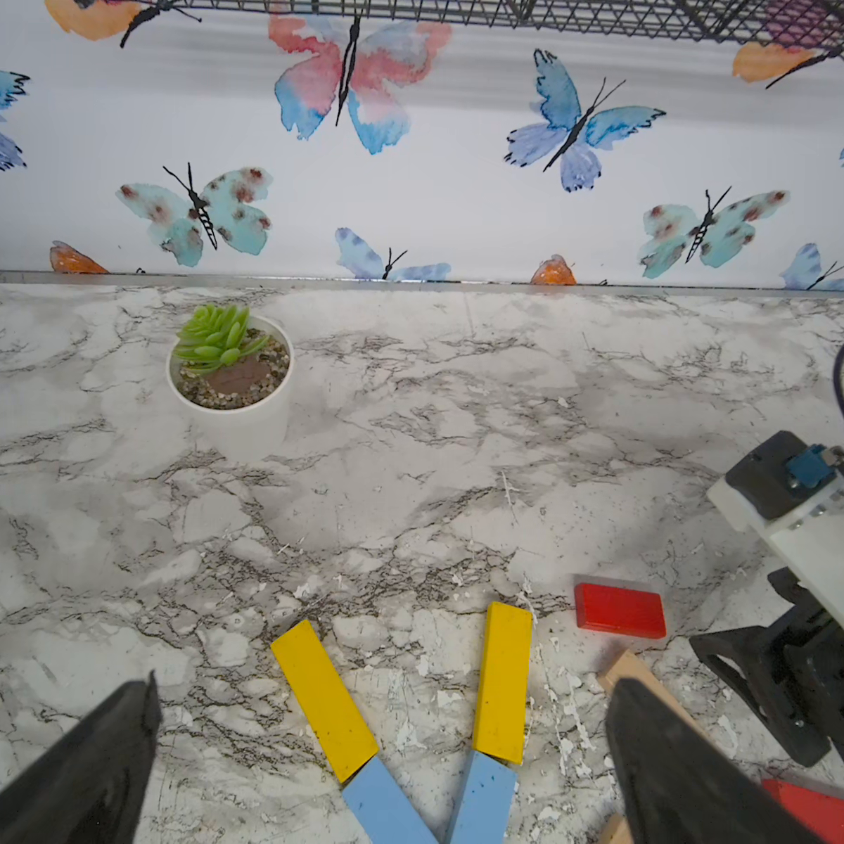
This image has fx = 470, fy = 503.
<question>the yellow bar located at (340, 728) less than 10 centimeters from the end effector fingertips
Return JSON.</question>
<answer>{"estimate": false}</answer>
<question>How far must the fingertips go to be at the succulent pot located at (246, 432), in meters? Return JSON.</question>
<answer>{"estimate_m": 0.29}</answer>
